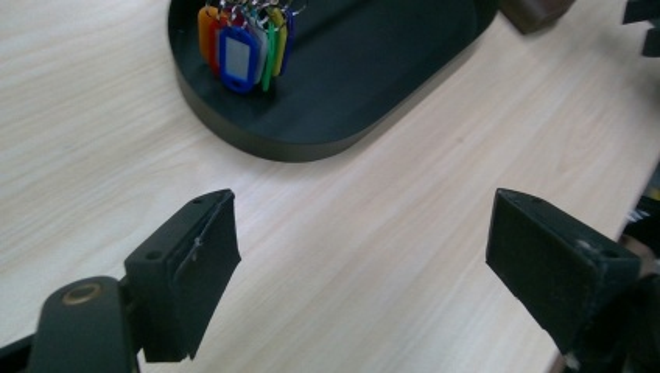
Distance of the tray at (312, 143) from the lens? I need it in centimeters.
Approximately 20.0 cm.

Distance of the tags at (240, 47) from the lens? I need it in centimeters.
Approximately 19.4 cm.

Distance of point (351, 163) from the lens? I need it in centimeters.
Approximately 23.4 cm.

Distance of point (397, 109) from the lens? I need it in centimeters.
Approximately 25.7 cm.

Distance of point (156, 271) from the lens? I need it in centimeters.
Approximately 6.3 cm.

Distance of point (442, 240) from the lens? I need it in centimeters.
Approximately 23.4 cm.

